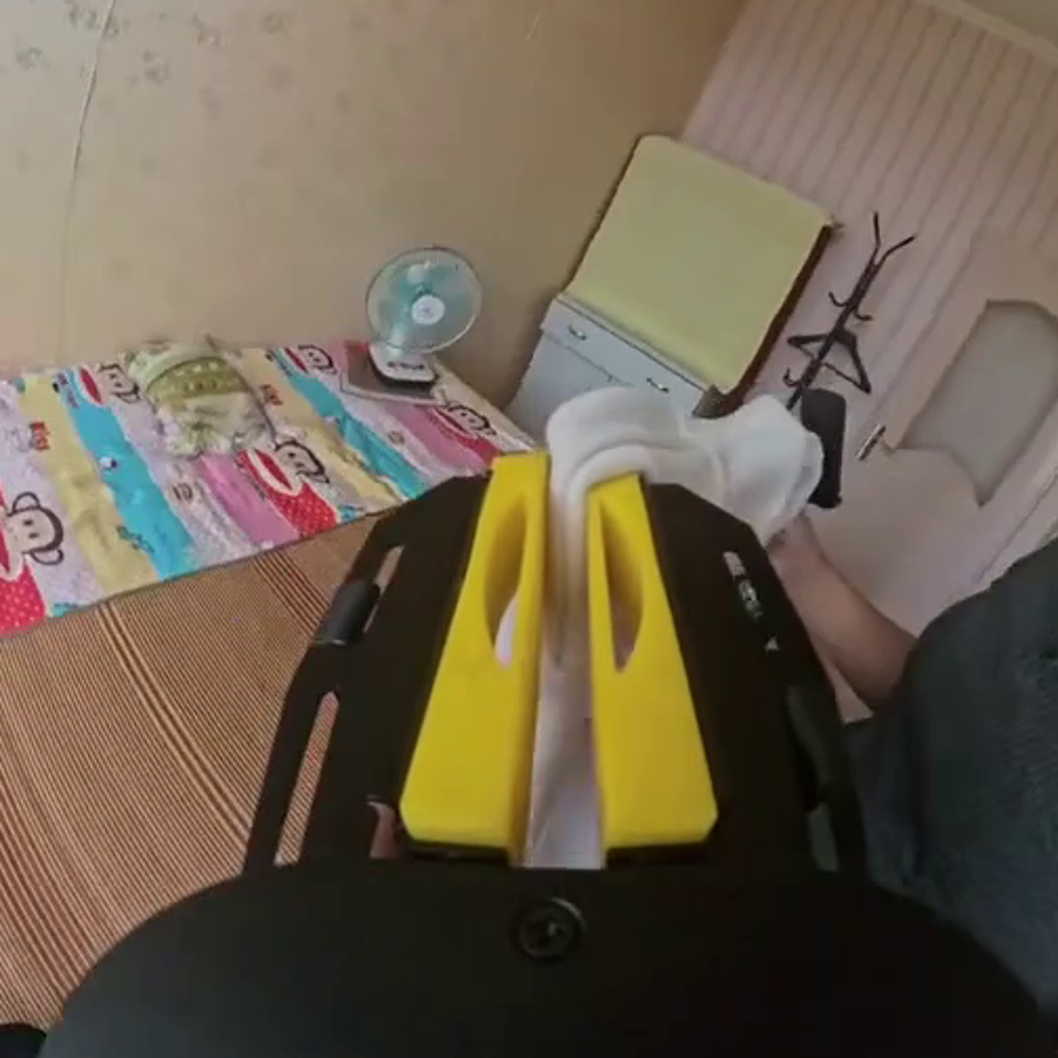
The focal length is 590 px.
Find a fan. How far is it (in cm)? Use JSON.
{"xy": [431, 299], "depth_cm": 176.7}
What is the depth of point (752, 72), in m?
2.599
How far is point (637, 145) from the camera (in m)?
2.682
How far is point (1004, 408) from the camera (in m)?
2.392
